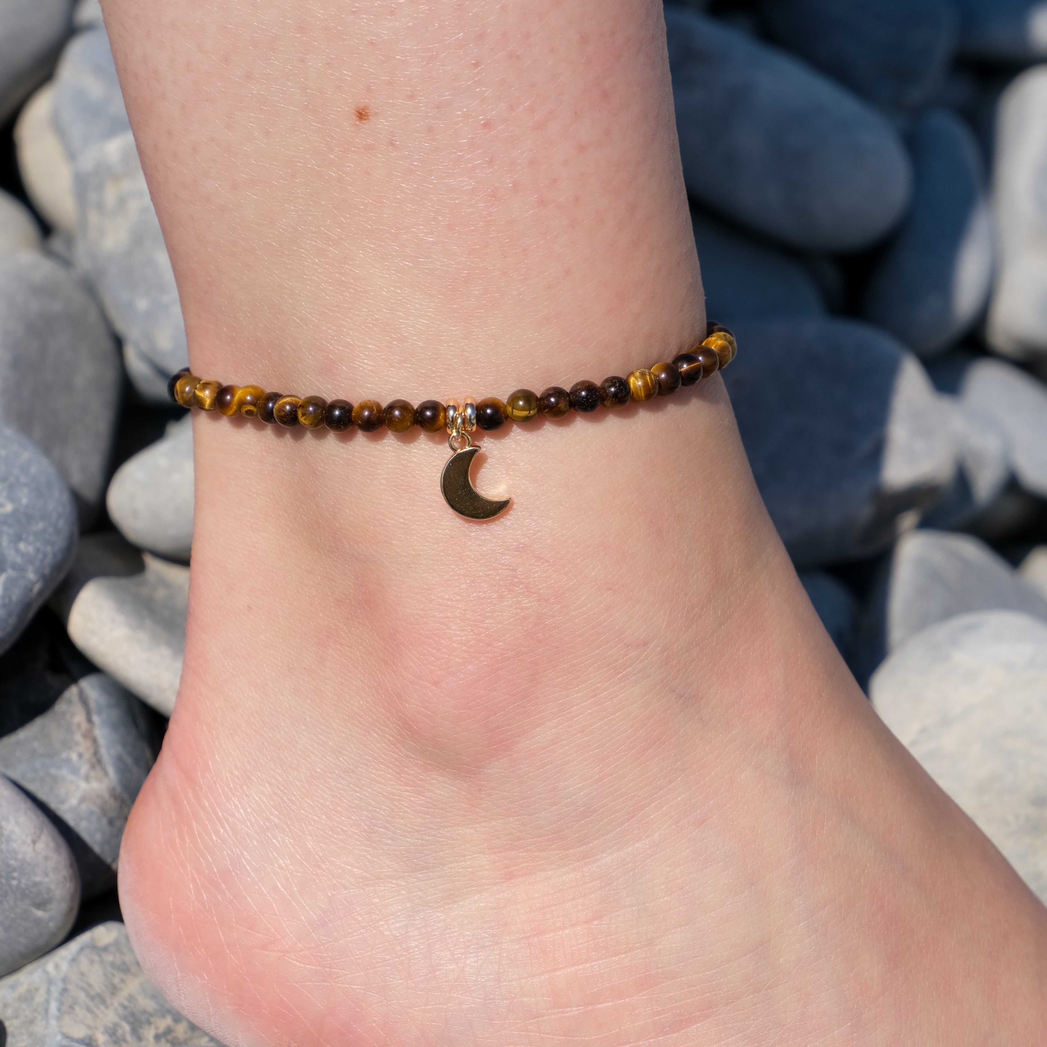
How far is the gold moon charm seen at <466, 489> located from the pebble seen at <128, 252>?
A. 81 millimetres
B. 121 millimetres
B.
Which has the larger depth value, the anklet seen at <461, 412> or the pebble seen at <128, 252>?
A. the anklet
B. the pebble
B.
Next, the distance between the anklet seen at <461, 412> and the spot at <204, 268>.
A. 39 millimetres
B. 23 millimetres
A.
What's the z-distance of the gold moon charm seen at <466, 489> from the camera?
A. 400 millimetres
B. 203 millimetres
C. 103 millimetres
D. 788 millimetres
B.
how far away is the spot at <430, 431> from the spot at <219, 817>
A. 105 millimetres
B. 173 millimetres
C. 64 millimetres
C.
At what distance from the camera does the spot at <204, 268> appear?
A. 303 millimetres
B. 96 millimetres
C. 140 millimetres
D. 206 millimetres
D.
